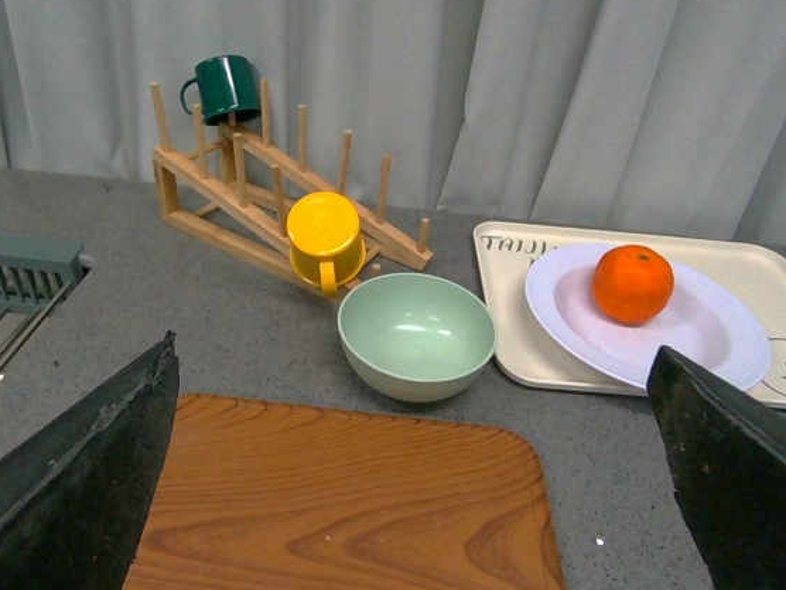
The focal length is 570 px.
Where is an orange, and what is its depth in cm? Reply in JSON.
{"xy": [634, 283], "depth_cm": 54.2}
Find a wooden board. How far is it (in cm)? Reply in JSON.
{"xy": [342, 498], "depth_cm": 39.5}
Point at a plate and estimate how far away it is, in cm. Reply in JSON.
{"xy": [704, 336], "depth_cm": 57.4}
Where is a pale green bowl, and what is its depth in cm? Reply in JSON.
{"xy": [414, 336], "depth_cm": 53.8}
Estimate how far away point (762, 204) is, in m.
0.732
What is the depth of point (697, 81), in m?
0.640
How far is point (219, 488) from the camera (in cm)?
39.7
